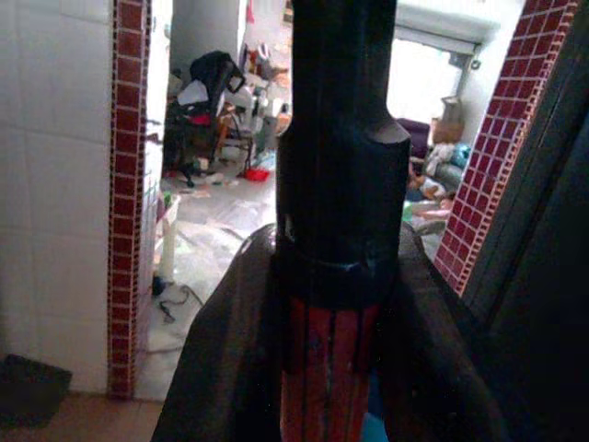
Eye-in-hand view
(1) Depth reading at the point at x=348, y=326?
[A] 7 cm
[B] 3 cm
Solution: [A] 7 cm
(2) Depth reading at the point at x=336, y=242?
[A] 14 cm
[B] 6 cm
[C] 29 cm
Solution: [B] 6 cm
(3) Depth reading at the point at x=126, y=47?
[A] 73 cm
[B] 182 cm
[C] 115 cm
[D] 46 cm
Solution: [A] 73 cm
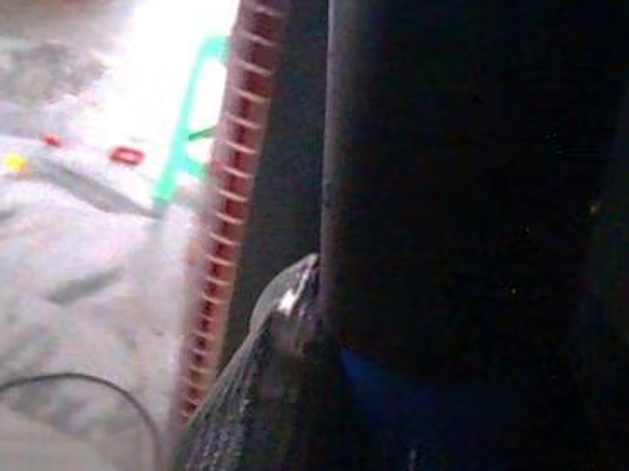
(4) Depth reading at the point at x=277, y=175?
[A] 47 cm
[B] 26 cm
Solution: [A] 47 cm
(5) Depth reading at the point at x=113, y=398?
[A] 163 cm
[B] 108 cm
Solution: [B] 108 cm
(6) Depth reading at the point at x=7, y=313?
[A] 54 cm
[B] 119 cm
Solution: [B] 119 cm
